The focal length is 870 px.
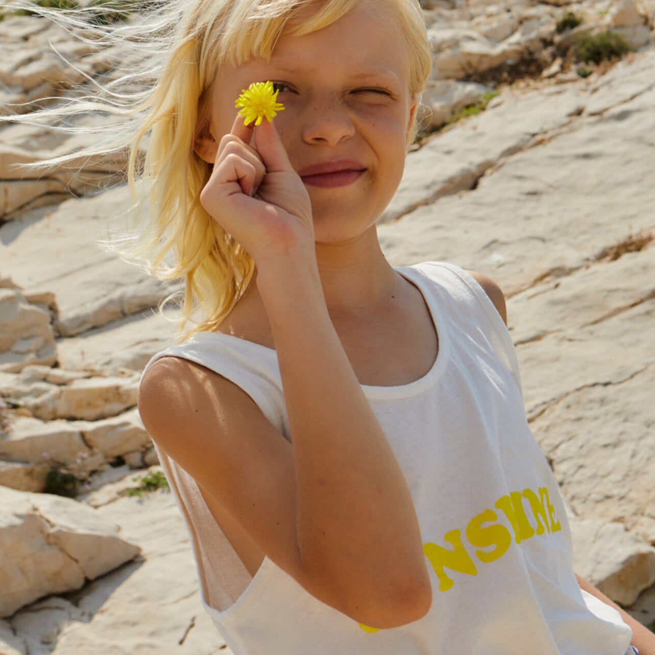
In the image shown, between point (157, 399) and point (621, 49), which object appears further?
point (621, 49)

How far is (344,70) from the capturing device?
1.33m

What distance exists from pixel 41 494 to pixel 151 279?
284cm

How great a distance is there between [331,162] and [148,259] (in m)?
0.46

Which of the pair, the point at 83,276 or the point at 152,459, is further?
the point at 83,276

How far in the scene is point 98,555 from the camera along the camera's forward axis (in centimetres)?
495

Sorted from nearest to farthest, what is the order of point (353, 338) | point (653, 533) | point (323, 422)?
point (323, 422) → point (353, 338) → point (653, 533)

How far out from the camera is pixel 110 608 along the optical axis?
470cm

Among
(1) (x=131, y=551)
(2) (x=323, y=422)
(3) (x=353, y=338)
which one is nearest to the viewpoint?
(2) (x=323, y=422)

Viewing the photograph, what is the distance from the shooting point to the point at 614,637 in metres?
1.36

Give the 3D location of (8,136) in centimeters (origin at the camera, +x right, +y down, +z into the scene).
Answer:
(-349, -209, 940)

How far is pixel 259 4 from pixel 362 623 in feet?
2.92

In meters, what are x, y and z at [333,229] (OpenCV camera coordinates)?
(0.01, -0.15, 1.35)

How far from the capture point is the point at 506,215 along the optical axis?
7.28 meters

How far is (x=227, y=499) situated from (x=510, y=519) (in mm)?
425

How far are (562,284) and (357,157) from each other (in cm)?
508

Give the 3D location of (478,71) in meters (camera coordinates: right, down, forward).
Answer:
(1.63, -2.78, 9.69)

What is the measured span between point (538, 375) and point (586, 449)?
672mm

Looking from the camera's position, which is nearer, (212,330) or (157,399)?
(157,399)

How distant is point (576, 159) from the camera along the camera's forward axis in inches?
304

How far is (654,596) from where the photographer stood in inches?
152

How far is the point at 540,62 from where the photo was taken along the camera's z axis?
31.4 feet

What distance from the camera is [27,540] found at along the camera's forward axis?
4.75m
